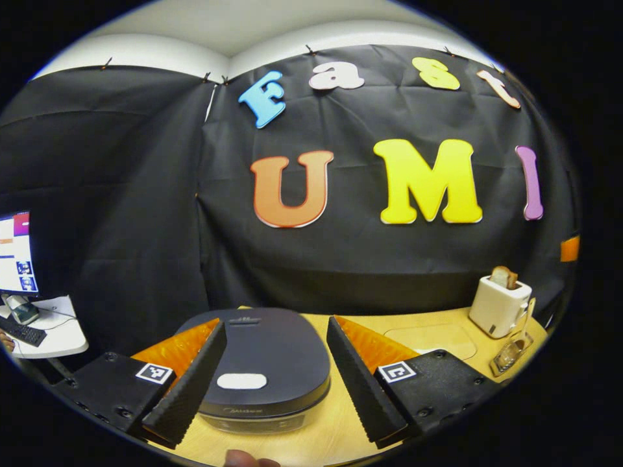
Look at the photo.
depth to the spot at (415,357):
73 millimetres.
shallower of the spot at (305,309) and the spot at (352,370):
The spot at (352,370).
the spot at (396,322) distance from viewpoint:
545 millimetres.
